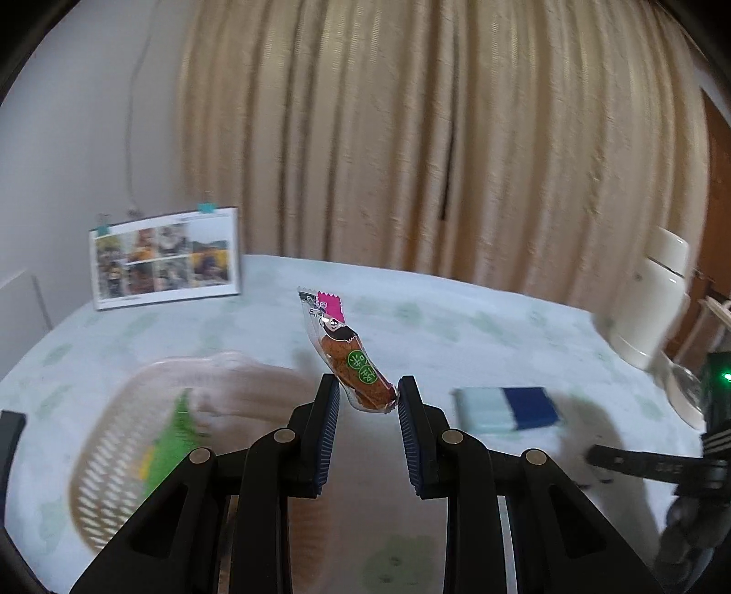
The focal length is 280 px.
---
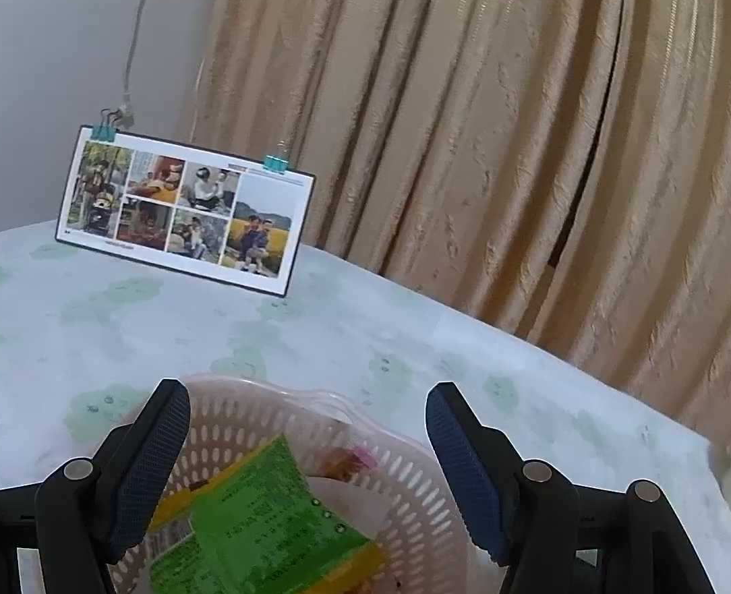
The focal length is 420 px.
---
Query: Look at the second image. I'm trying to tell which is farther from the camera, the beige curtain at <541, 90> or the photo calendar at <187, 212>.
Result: The farther one is the beige curtain.
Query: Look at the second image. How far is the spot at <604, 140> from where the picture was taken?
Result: Depth: 29.7 in.
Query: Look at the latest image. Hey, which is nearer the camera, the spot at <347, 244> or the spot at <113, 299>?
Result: The spot at <113, 299> is nearer the lens.
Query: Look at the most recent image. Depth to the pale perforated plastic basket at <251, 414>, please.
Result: 8.4 in from the camera.
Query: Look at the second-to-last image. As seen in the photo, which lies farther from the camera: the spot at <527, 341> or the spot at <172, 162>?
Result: I'd go with the spot at <172, 162>.
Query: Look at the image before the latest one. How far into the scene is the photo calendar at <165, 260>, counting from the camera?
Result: Somewhere near 14.4 in.
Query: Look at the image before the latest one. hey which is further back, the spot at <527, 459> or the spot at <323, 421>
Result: The spot at <323, 421> is deeper.
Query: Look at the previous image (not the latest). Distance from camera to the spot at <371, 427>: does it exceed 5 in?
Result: yes
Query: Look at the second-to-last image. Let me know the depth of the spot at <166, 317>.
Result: The camera is 13.6 in from the spot at <166, 317>.
